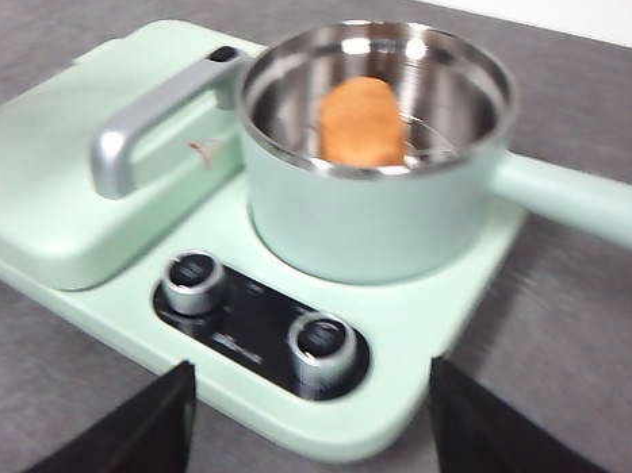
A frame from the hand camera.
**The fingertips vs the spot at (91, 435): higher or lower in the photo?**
higher

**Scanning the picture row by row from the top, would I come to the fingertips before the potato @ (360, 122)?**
no

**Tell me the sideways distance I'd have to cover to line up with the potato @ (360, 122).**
right: 1 inch

